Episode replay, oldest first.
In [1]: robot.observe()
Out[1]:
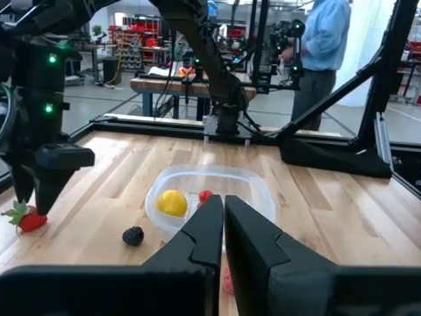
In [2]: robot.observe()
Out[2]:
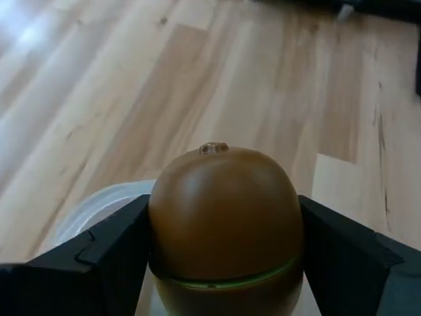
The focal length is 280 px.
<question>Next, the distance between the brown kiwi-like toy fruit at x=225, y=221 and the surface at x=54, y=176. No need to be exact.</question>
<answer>18 cm</answer>
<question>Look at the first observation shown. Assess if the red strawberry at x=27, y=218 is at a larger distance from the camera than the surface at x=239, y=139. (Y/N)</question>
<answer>N</answer>
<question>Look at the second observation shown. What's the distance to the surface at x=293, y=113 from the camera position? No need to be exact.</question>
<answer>25 cm</answer>
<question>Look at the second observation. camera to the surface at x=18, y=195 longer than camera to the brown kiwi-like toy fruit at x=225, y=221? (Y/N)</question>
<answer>Y</answer>
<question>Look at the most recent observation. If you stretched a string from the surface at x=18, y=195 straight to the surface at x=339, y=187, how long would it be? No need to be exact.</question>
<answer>24 cm</answer>
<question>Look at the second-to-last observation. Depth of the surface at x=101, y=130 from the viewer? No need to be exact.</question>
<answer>76 cm</answer>
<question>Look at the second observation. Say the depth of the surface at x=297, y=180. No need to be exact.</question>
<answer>22 cm</answer>
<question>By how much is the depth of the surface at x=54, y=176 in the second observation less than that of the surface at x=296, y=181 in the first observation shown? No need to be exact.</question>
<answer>36 cm</answer>
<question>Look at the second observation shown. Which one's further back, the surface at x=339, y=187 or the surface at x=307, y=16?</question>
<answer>the surface at x=307, y=16</answer>
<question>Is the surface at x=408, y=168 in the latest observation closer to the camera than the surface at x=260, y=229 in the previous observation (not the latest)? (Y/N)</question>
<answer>N</answer>
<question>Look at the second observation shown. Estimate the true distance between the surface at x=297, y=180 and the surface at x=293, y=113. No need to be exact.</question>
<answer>7 cm</answer>
